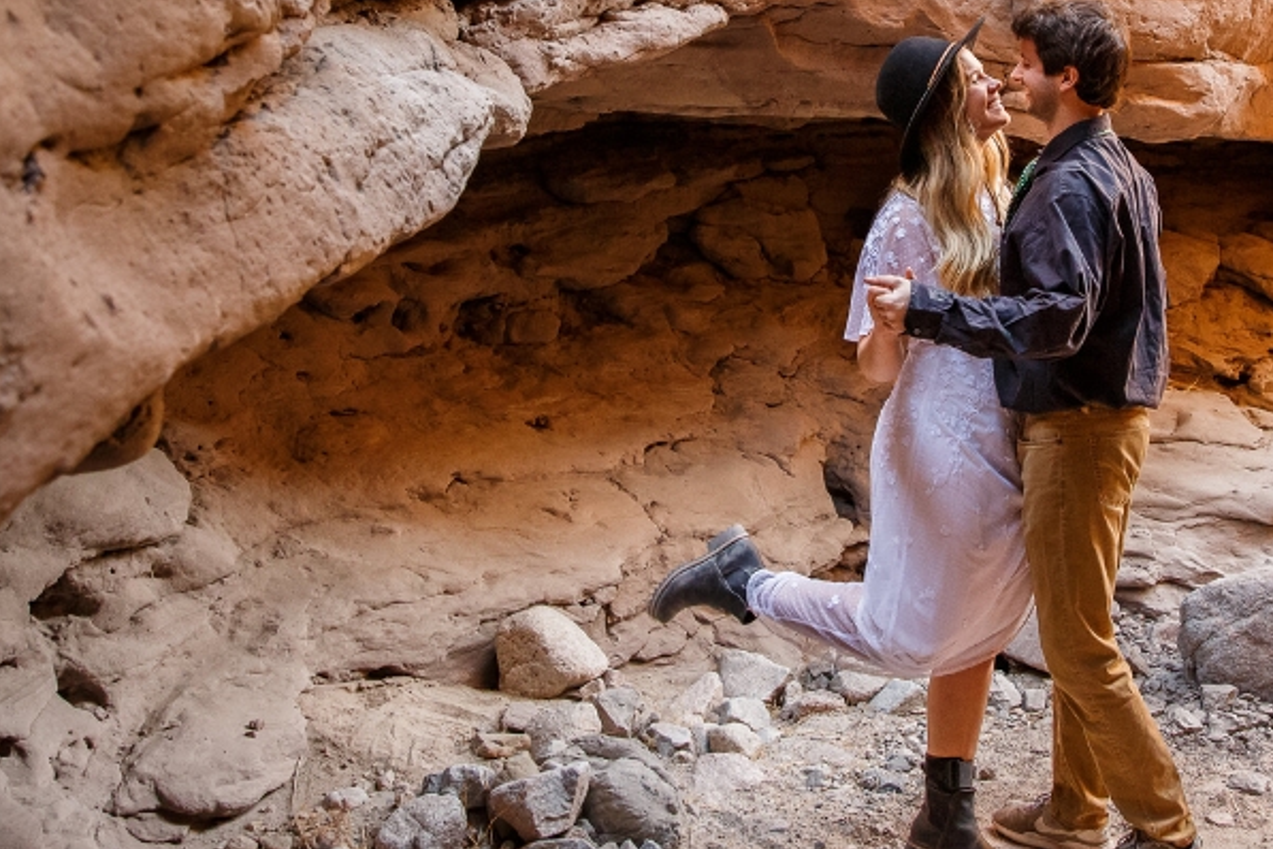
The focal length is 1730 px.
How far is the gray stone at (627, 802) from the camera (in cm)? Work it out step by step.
Opposite edges: (586, 802), (681, 802)
True span ≈ 22.2 cm
Apparent span = 681 − 586 = 95 px
Depth = focal length × true span / apparent span = 1730 × 22.2 / 95 = 404.3 cm
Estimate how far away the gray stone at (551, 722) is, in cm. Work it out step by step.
Opposite edges: (500, 726), (601, 723)
True span ≈ 26.5 cm
Apparent span = √((601 − 500)² + (726 − 723)²) = 101 px
Depth = focal length × true span / apparent span = 1730 × 26.5 / 101 = 453.9 cm
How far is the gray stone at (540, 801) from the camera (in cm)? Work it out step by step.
Opposite edges: (488, 804), (592, 776)
True span ≈ 24.7 cm
Apparent span = √((592 − 488)² + (804 − 776)²) = 108 px
Depth = focal length × true span / apparent span = 1730 × 24.7 / 108 = 395.7 cm
